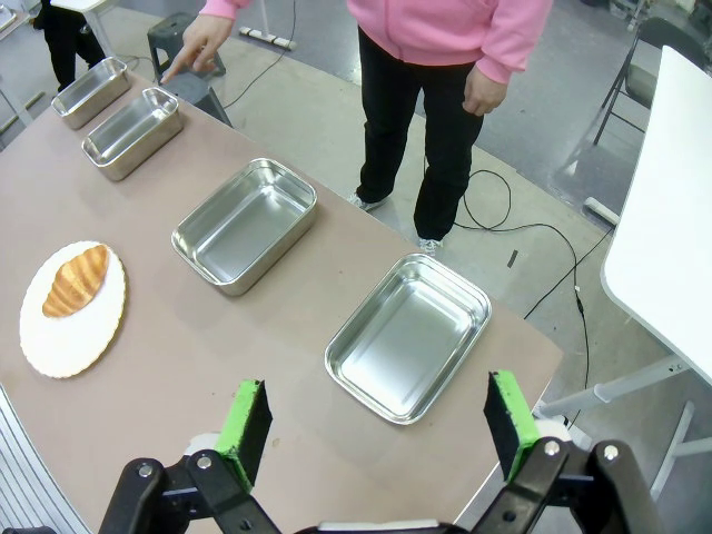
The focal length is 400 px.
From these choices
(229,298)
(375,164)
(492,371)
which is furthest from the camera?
(375,164)

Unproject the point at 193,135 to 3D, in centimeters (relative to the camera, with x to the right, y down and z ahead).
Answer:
(-29.7, -25.3, 65.5)

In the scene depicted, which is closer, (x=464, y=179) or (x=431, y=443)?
(x=431, y=443)

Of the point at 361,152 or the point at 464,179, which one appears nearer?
the point at 464,179

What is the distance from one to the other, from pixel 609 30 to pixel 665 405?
10.531 ft

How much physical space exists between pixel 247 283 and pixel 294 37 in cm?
243.9

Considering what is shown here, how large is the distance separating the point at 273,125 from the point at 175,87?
63.1 cm

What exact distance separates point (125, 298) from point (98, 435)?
0.660 feet

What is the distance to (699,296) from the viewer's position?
518 millimetres

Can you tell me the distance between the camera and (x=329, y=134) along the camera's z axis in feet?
6.328

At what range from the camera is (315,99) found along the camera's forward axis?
204.8cm

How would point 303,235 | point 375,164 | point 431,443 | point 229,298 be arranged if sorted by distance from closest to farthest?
point 431,443, point 229,298, point 303,235, point 375,164

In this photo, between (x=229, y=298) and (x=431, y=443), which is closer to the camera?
(x=431, y=443)

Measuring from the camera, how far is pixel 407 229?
1.645 meters

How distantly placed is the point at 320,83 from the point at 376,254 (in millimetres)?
1903

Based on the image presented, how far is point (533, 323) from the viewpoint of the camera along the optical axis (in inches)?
56.88

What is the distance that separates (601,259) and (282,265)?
62.09 inches

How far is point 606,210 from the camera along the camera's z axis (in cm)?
164.2

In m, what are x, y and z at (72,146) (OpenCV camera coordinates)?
(-0.602, -0.272, 0.667)

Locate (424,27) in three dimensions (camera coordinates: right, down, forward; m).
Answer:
(0.128, -0.469, 0.652)

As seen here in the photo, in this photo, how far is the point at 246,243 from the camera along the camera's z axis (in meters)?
0.554

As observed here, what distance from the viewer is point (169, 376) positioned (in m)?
0.468

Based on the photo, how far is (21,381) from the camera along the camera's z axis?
45.3 centimetres
